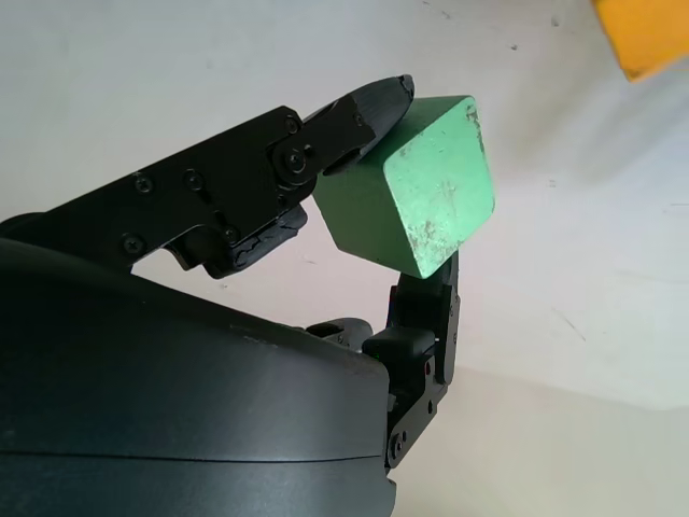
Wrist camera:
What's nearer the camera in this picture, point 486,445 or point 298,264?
Between point 486,445 and point 298,264, the one more in the foreground is point 298,264.
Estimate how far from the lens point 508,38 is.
In this image, the depth of point 508,38 is roughly 25.7 cm.
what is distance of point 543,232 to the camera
The image puts point 543,232 at a depth of 39.9 cm.
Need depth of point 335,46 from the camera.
Point 335,46 is at a depth of 27.4 cm.
